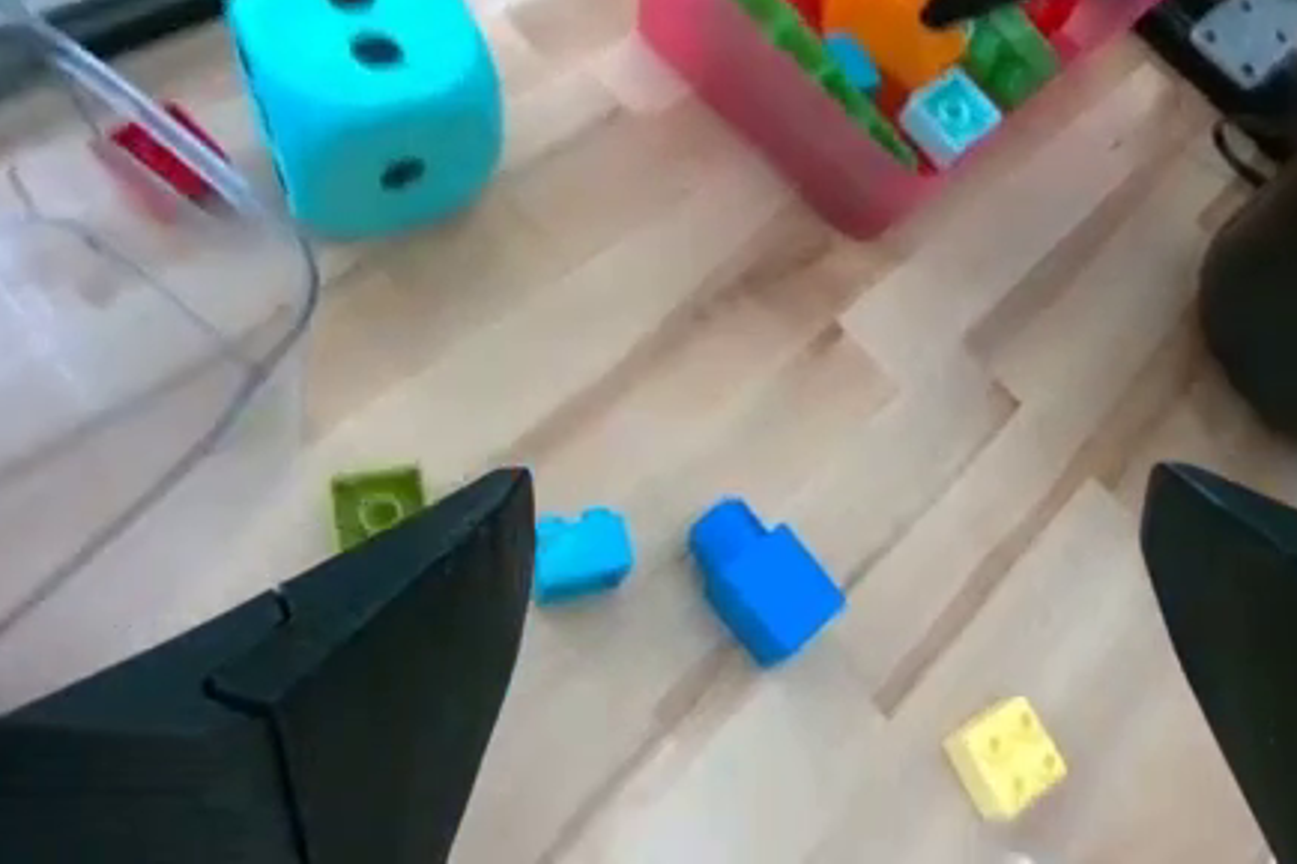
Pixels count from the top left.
Q: If you walked around to the far side and faced the camera, would the small green block seen at x=375, y=494 be on your right or left relative to the yellow block seen at x=1005, y=757?
A: right
Q: Treating the picture as a map oriented with south at the top, which is further south: the small green block seen at x=375, y=494 or the yellow block seen at x=1005, y=757?
A: the small green block
Q: In image coordinates where y increases downward, which object has the bigger y value: the small green block seen at x=375, y=494 or the yellow block seen at x=1005, y=757?
A: the yellow block
Q: Turned a quarter turn counterclockwise, would the yellow block seen at x=1005, y=757 sit above the small green block seen at x=375, y=494 in the picture?
A: yes
